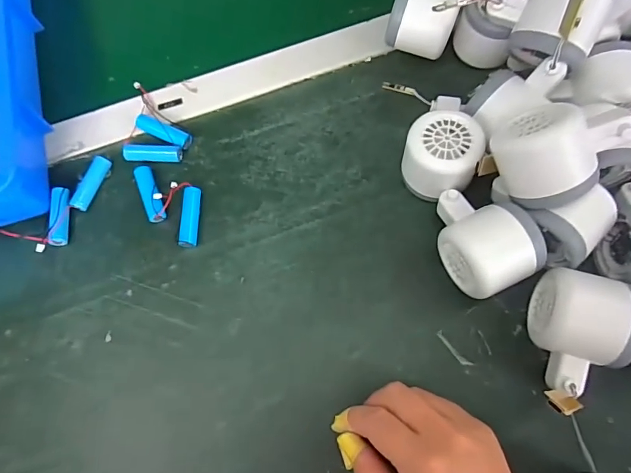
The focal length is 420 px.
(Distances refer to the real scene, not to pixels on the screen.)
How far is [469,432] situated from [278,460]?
13.5 cm

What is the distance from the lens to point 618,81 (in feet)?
1.059

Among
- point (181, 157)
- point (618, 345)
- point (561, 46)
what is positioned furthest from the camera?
point (181, 157)

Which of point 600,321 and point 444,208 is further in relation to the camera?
point 444,208

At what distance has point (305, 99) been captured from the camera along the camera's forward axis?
399mm

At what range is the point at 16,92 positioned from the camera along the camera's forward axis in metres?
0.329

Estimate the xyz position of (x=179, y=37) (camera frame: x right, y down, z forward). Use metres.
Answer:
(-0.196, -0.288, 0.611)

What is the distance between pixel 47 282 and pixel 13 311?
3.4 centimetres

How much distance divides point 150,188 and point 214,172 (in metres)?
0.056

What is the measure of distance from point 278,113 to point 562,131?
9.24 inches

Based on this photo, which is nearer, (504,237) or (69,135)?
(504,237)

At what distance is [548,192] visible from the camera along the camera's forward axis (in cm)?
28.6

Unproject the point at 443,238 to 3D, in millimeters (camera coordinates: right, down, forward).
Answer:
(96, 2, 316)

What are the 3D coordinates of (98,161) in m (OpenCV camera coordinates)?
(-0.189, -0.066, 0.370)

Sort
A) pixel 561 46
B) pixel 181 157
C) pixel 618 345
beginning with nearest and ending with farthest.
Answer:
pixel 618 345
pixel 561 46
pixel 181 157

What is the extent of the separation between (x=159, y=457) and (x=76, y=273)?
0.162 m

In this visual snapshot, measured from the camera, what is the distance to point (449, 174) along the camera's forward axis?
12.62 inches

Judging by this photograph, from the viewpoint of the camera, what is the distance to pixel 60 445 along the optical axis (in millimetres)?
310

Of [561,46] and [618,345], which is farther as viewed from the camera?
[561,46]

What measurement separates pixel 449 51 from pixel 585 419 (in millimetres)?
329

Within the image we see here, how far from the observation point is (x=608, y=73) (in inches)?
12.80

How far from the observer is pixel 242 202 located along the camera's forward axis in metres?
0.369

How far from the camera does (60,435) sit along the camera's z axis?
1.023 feet
